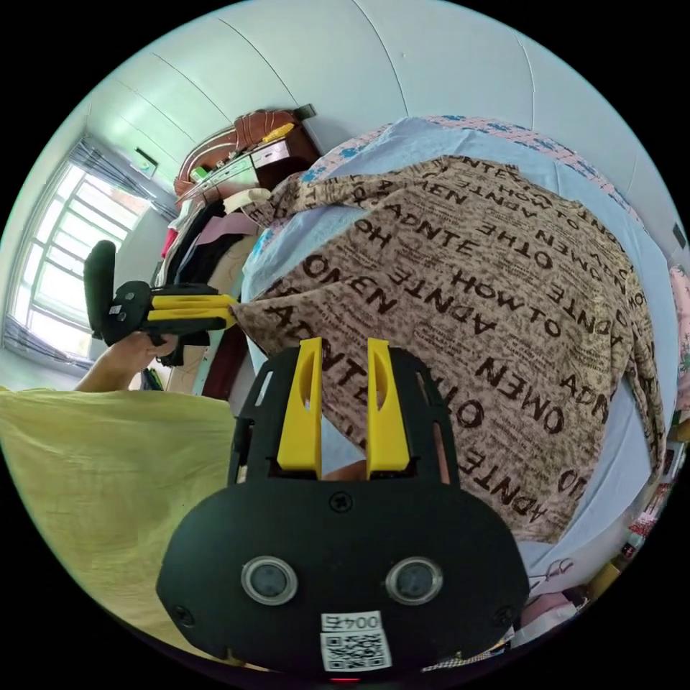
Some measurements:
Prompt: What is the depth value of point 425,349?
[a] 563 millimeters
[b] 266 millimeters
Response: b

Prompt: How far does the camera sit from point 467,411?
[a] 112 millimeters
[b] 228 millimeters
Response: b

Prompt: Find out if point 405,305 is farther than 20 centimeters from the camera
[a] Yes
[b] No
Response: a

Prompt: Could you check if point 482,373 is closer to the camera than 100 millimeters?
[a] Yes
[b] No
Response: b

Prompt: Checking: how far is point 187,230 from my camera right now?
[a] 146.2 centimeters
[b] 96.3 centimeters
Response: b

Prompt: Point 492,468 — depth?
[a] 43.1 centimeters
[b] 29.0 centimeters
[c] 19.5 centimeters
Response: c

